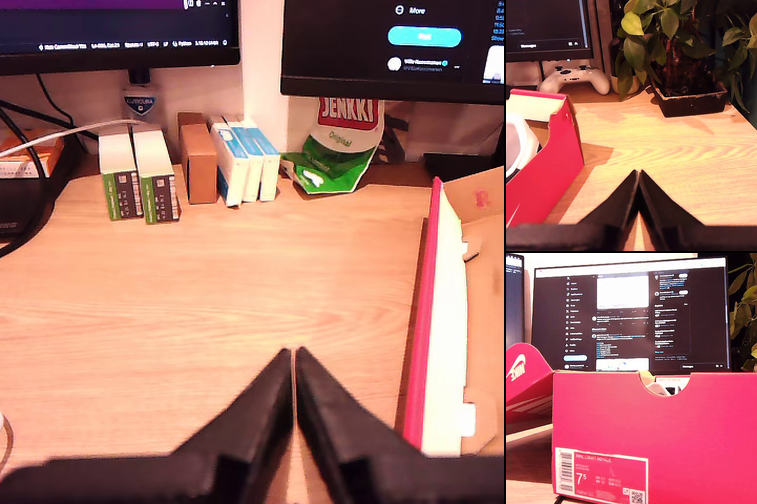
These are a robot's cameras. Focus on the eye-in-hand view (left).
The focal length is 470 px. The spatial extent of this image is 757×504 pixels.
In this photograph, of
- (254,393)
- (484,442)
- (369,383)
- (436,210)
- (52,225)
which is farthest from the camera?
(52,225)

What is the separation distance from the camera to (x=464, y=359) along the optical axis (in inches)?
12.16

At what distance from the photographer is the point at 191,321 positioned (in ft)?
1.129

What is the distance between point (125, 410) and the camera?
278 mm

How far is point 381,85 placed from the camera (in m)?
0.466

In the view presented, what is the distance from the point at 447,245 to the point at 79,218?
0.344m

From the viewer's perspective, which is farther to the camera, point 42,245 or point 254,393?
point 42,245

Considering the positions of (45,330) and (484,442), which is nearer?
(484,442)

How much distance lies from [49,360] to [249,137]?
1.079ft

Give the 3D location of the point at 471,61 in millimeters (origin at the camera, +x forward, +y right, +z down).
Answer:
(443, 208, -180)

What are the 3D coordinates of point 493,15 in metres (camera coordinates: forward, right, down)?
(0.423, 0.219, -0.215)

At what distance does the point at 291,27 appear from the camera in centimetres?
45.6

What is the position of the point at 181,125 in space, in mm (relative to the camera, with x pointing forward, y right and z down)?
(567, -82, -148)

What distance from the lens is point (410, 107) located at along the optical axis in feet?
1.964

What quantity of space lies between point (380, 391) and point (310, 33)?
0.340 meters

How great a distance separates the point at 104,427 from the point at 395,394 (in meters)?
0.170

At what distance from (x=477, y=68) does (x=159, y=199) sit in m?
0.325

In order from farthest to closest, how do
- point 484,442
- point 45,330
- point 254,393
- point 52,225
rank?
point 52,225, point 45,330, point 484,442, point 254,393

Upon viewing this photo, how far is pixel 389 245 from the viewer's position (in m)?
0.437

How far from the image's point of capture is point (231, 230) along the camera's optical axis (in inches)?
18.13

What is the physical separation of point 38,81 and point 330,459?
0.597 metres

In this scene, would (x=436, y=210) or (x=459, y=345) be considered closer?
(x=459, y=345)

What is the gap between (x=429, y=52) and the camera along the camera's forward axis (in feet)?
1.462
